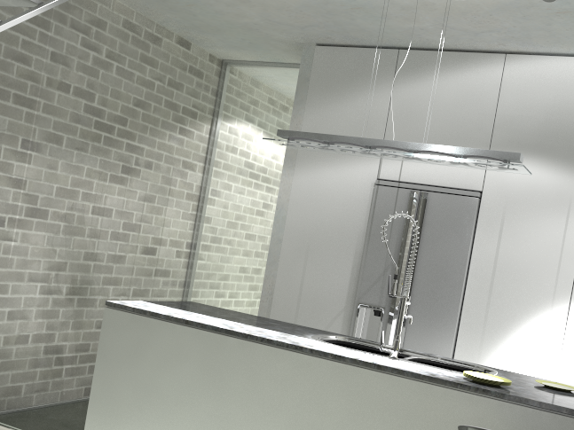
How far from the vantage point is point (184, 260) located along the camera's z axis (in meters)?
7.02

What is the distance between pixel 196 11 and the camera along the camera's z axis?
5741 millimetres

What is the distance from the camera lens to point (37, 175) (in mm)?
5250

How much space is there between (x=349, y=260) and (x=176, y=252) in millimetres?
1826

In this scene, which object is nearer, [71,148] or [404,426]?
[404,426]

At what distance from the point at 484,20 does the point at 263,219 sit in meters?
2.69

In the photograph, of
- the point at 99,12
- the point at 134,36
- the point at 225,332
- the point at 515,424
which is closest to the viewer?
the point at 515,424

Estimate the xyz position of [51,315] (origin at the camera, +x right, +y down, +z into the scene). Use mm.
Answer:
(-1678, 715, 5548)

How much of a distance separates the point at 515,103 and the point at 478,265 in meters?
1.12

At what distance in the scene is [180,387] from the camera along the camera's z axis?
4.05 metres

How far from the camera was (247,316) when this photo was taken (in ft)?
15.5

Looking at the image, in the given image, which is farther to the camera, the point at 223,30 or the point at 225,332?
the point at 223,30

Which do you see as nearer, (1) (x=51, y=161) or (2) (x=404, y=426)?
(2) (x=404, y=426)

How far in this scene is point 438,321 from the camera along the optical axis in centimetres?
540

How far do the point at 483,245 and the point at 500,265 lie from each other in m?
0.18

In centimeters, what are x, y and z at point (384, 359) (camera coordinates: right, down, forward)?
(48, 71, 382)

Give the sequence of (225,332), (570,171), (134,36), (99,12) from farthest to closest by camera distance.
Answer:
1. (134,36)
2. (99,12)
3. (570,171)
4. (225,332)

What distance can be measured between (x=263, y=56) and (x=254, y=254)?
5.56 ft

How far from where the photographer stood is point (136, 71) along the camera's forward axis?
6.06 m

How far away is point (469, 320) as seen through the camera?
535cm

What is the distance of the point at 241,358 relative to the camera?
392 centimetres

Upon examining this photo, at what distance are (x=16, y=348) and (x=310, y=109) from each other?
275 cm

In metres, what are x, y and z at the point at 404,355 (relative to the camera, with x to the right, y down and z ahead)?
(0.66, 0.78, 4.37)
